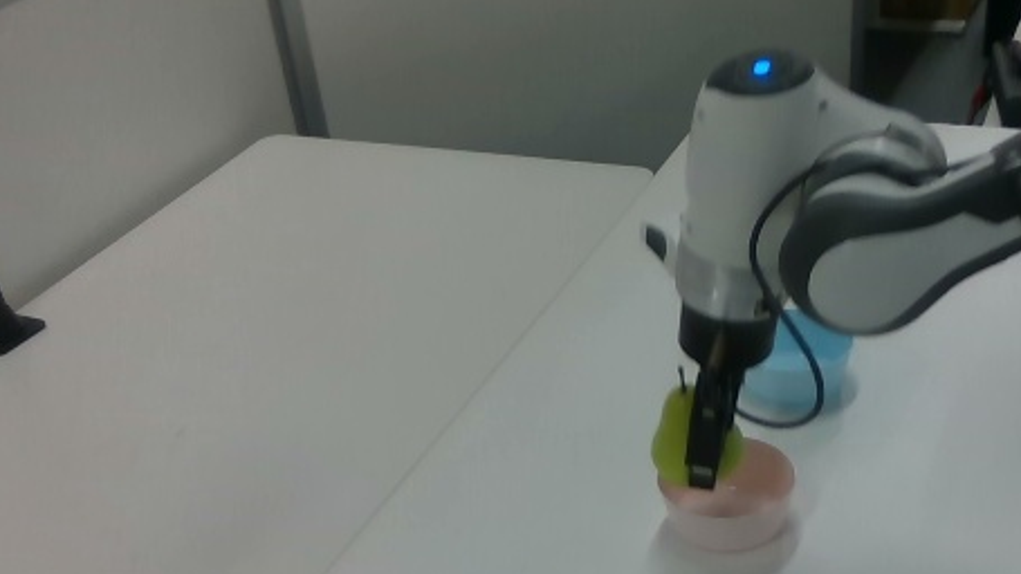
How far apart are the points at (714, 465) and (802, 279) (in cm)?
22.9
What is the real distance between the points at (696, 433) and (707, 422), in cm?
1.5
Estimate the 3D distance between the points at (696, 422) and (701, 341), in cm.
6.0
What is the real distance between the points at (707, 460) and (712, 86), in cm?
29.2
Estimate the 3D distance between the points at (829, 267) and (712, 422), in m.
0.211
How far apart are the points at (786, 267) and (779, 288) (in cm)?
10.9
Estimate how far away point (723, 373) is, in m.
1.028
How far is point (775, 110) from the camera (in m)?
0.876
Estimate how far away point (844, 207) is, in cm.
83.6
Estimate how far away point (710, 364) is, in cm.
102.5
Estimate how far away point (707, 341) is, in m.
1.013
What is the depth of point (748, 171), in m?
0.901
